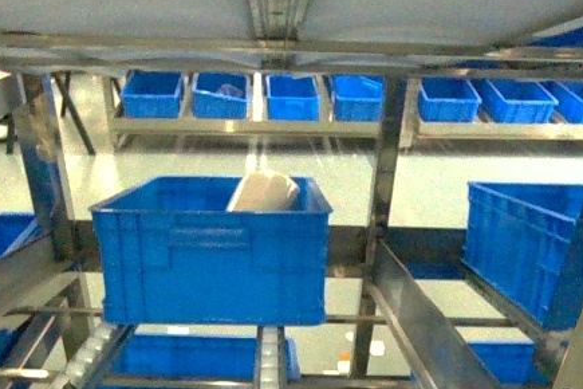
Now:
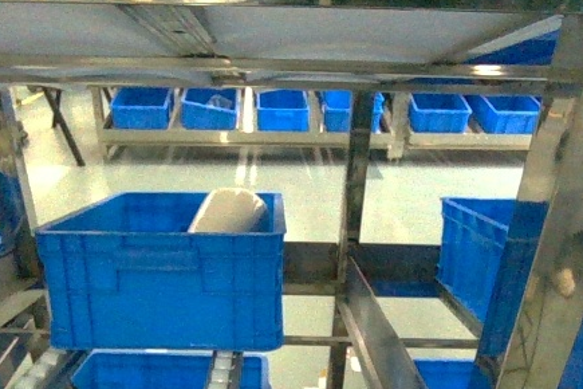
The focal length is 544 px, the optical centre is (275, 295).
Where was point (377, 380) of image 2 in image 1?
[415, 354]
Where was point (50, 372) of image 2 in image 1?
[105, 345]
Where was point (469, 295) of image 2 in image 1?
[499, 276]
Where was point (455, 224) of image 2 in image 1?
[482, 207]
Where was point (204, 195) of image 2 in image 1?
[237, 179]
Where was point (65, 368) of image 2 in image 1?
[117, 342]
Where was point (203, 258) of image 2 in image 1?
[253, 235]
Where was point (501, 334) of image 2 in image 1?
[577, 291]
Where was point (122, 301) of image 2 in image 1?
[174, 277]
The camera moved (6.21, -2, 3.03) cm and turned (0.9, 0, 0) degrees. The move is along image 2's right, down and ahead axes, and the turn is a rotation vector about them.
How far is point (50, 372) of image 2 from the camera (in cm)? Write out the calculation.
In image 1: (105, 345)
Lens distortion: small
Without the rotation = (105, 345) rotated by (-0.9, 0, 0) degrees = (105, 354)
Shift in x = 105 - 50 = 55 px
Pixels from centre = 105 - 275 = -170 px
Depth = (focal length × move right - pixels from centre × move ahead) / shift = (544 × 6.21 - (-170) × 3.03) / 55 = (3378.24 - (-515.1)) / 55 = 3893.34 / 55 = 70.8 cm
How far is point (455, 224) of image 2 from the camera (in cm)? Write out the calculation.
In image 1: (482, 207)
Lens distortion: small
Without the rotation = (482, 207) rotated by (-0.9, 0, 0) degrees = (482, 216)
Shift in x = 482 - 455 = 27 px
Pixels from centre = 482 - 275 = 207 px
Depth = (focal length × move right - pixels from centre × move ahead) / shift = (544 × 6.21 - 207 × 3.03) / 27 = (3378.24 - 627.21) / 27 = 2751.03 / 27 = 101.9 cm
